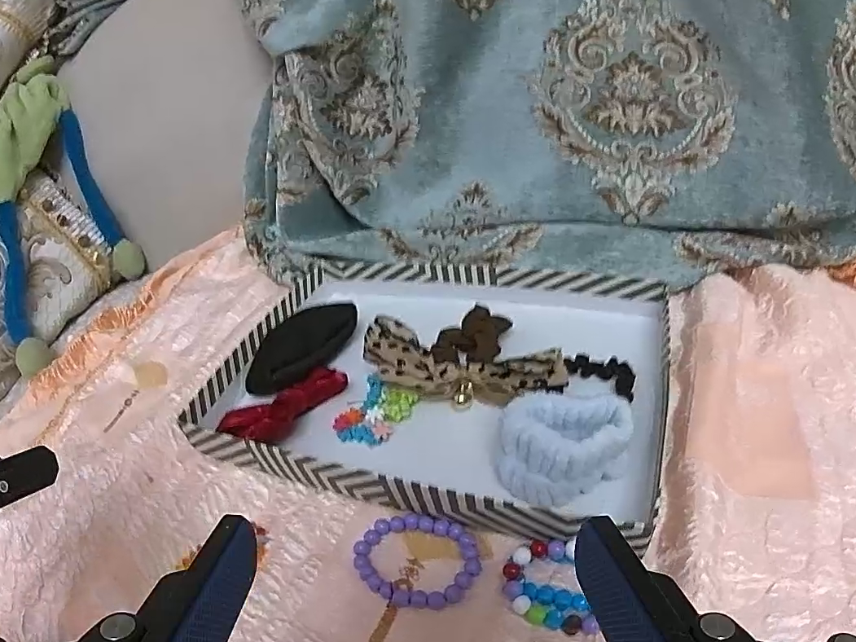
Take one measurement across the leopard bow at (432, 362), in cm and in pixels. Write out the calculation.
Actual size ≈ 13.6 cm
Edge pixels: (364, 349), (560, 387)
Apparent size = sqrt((560 - 364)^2 + (387 - 349)^2) = 200 px
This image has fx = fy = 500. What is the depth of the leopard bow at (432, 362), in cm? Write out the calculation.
Distance = focal length * actual size / apparent size = 500 * 13.6 / 200 = 34.0 cm
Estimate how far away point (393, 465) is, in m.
0.33
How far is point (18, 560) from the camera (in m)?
0.30
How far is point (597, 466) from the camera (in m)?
0.25
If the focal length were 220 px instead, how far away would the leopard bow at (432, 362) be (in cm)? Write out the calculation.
Distance = focal length * actual size / apparent size = 220 * 13.6 / 200 = 15.0 cm
